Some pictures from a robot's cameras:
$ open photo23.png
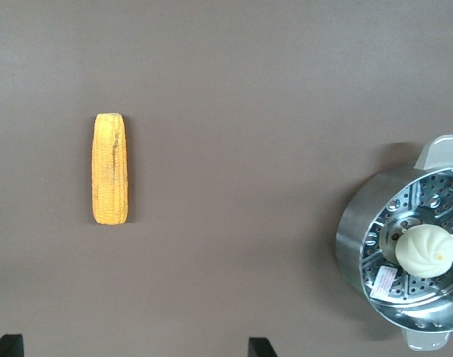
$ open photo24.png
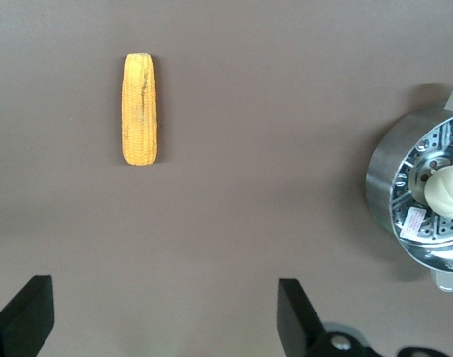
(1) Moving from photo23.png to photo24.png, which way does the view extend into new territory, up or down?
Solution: Down.
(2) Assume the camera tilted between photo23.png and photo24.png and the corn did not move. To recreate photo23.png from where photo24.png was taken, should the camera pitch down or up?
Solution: Up.
